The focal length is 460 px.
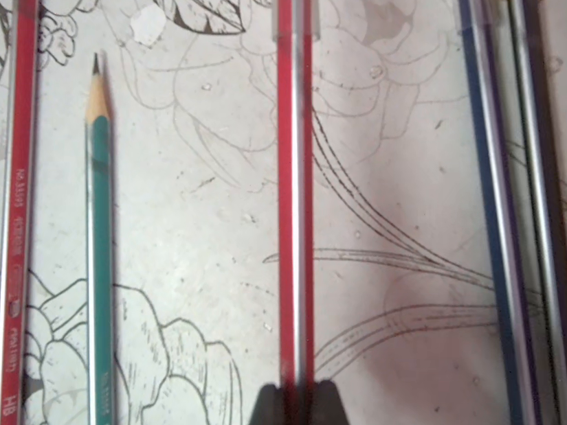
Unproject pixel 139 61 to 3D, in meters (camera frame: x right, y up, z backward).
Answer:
(-0.044, 0.044, -0.140)

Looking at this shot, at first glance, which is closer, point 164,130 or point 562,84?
point 562,84

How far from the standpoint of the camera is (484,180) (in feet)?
0.390

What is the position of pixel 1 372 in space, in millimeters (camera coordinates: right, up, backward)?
(-85, -44, -149)

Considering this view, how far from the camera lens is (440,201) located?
0.408 feet

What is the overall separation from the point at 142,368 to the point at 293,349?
72mm

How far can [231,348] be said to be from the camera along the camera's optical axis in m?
0.140

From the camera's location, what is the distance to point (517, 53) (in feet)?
0.375

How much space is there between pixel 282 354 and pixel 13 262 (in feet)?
0.327

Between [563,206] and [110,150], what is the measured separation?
129 millimetres

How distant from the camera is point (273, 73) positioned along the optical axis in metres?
0.132

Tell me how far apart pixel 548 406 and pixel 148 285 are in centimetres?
11.2

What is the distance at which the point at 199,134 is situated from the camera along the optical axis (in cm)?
13.8

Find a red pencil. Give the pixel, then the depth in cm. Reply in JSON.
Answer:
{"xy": [296, 172], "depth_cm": 9.1}

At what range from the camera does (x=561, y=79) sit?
0.116 m

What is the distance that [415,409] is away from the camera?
0.130 m
